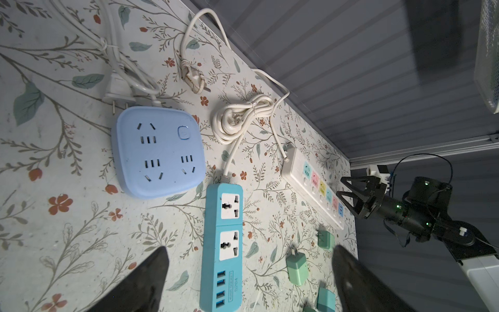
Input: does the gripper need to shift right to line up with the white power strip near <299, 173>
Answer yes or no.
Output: Yes
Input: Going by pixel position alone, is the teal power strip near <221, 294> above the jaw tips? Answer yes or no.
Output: No
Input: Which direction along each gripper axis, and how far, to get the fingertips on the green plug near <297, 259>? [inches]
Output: 3.9 to the right, 9.8 down and 6.7 forward
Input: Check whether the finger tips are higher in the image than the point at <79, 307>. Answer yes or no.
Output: Yes
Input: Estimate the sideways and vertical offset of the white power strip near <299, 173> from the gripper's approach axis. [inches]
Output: 4.7 to the right and 5.2 down
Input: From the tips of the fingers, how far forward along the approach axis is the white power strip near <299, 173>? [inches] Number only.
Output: 11.3
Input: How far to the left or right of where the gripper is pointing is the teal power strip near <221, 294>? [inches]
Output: 1.4 to the left
